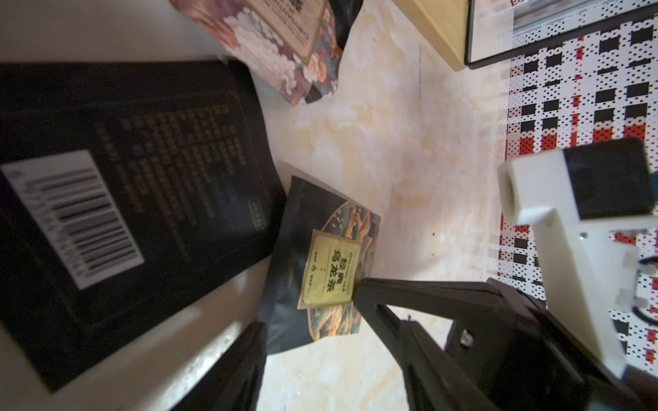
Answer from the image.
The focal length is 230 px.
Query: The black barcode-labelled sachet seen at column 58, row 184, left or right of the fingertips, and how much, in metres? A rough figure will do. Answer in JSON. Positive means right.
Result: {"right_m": -0.07}
